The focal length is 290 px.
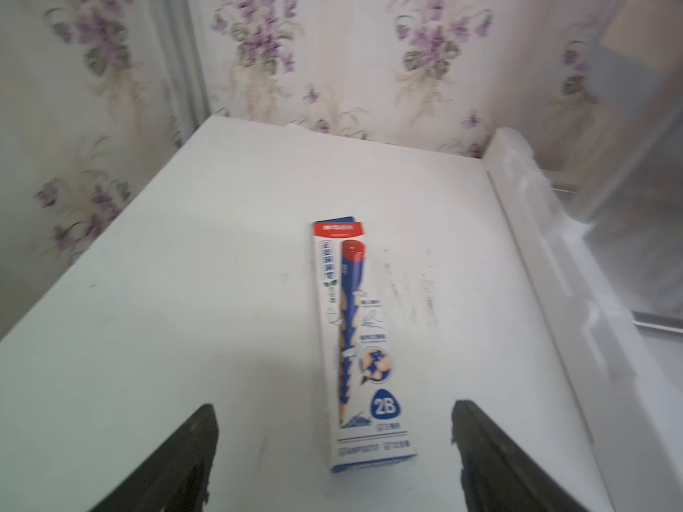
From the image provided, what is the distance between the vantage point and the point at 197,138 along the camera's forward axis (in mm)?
361

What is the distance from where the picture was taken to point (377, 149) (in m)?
0.39

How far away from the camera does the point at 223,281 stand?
9.04 inches

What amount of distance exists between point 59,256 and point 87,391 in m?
0.17

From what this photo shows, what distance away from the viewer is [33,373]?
0.573 feet

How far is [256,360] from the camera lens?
193mm

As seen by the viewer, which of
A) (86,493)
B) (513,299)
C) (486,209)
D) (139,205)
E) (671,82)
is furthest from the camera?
(486,209)

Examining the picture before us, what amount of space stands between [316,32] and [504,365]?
1.319 ft

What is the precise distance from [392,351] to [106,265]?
0.766 ft

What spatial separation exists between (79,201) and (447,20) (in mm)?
448

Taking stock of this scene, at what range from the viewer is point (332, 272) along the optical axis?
228mm

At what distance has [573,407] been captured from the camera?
191 mm

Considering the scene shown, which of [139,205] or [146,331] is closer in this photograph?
[146,331]

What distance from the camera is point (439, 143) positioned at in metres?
0.43

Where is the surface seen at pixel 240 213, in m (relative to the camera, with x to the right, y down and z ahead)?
(-0.100, -0.040, 0.282)

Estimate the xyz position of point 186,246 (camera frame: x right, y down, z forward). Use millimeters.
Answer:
(-135, -8, 248)

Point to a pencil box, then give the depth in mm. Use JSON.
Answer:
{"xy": [354, 336], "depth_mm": 196}

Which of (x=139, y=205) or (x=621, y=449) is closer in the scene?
(x=621, y=449)
